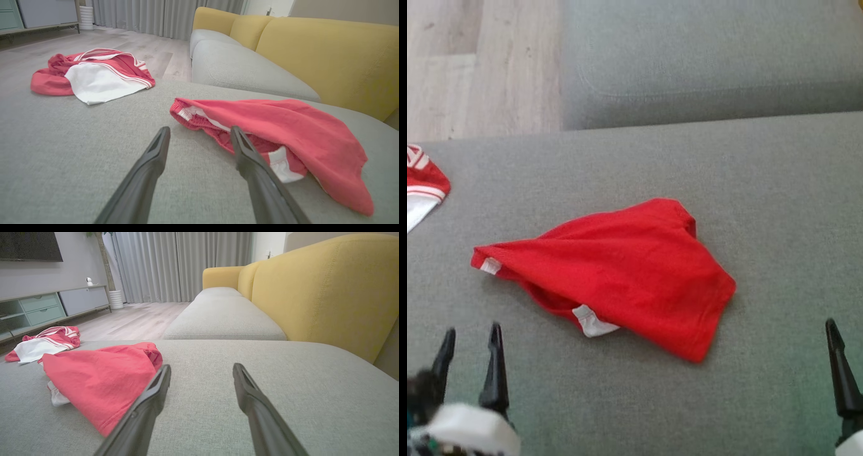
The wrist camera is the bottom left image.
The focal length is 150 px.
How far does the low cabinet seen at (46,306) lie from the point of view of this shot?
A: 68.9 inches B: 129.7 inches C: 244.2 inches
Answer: A
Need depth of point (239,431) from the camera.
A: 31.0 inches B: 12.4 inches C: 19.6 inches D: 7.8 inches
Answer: D
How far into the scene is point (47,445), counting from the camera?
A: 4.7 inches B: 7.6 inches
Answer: B
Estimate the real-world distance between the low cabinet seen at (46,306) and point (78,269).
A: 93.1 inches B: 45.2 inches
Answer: B
